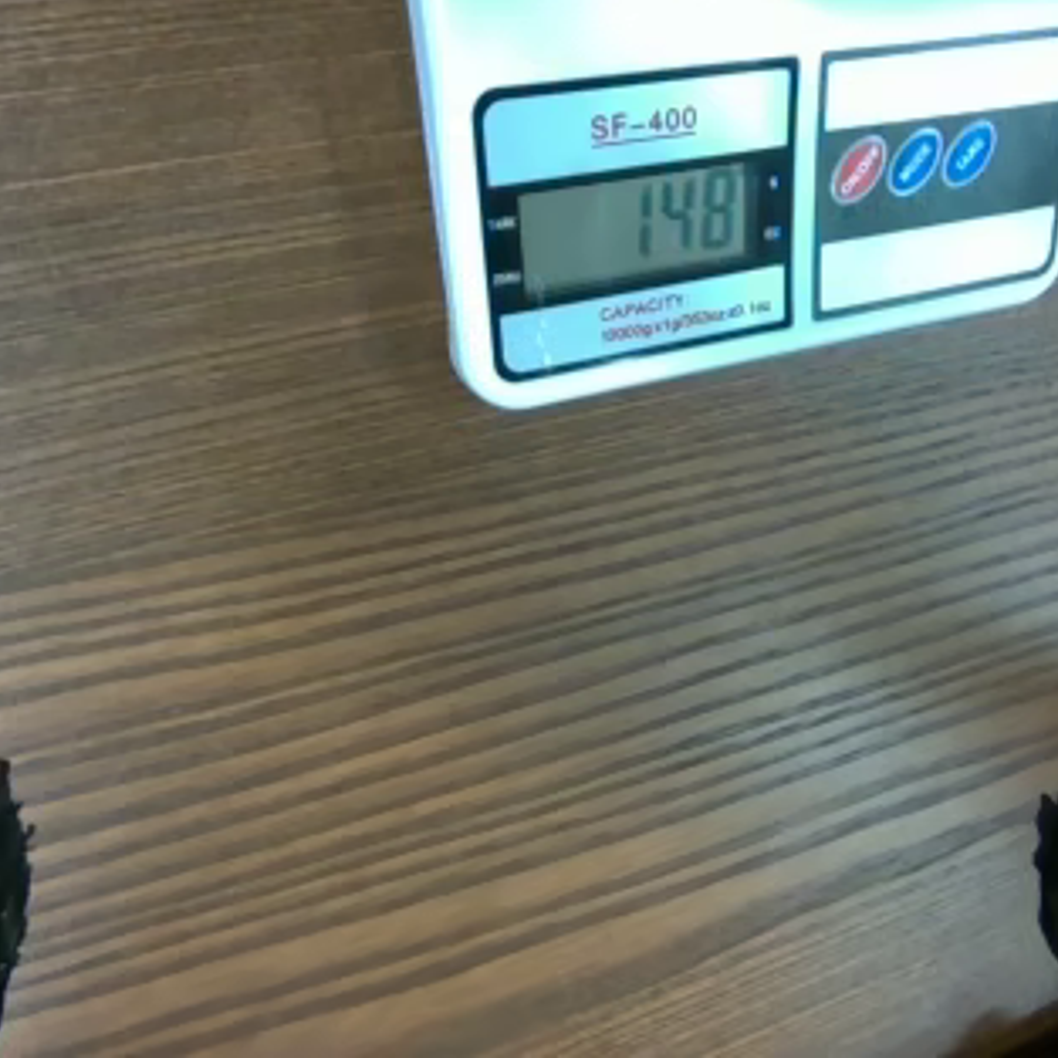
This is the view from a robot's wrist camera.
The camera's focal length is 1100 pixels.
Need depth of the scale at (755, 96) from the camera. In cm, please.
21.3
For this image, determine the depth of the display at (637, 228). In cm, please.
21.4
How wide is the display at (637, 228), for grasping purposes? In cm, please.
1.9
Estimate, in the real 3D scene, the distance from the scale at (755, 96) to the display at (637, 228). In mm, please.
35
